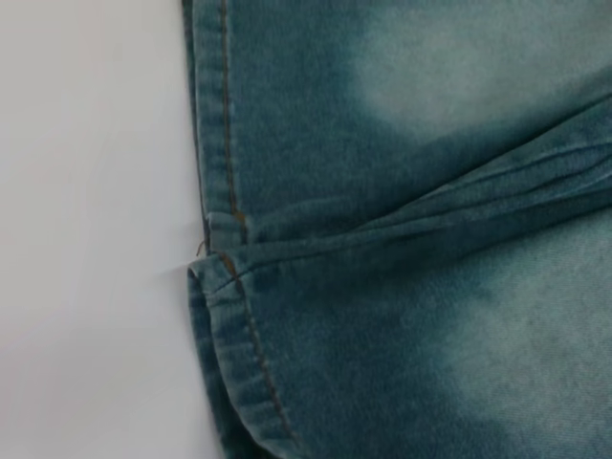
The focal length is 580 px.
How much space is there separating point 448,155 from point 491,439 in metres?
0.13

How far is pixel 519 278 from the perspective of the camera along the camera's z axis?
0.835 ft

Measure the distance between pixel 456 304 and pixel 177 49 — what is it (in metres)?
0.20

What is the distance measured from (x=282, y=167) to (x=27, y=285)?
0.420 feet

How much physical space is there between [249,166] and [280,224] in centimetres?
3.6

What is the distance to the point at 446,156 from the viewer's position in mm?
277

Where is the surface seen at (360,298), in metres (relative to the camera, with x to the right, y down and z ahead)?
(0.027, 0.029, 0.252)

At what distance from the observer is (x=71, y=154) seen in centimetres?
29.0

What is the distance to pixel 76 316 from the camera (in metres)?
0.26

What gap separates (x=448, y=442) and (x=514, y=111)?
0.16 meters

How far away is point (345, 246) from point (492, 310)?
0.07 m

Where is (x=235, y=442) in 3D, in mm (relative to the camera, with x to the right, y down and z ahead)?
(-26, 86, 239)

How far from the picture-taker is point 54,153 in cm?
29.0

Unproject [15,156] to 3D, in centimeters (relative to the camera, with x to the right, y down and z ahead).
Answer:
(-13.9, -3.7, 28.9)

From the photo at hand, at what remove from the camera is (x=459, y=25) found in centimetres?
31.6

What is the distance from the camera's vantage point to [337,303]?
0.826 ft

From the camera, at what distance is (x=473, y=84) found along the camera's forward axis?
0.30m

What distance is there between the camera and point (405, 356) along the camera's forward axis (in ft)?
0.79
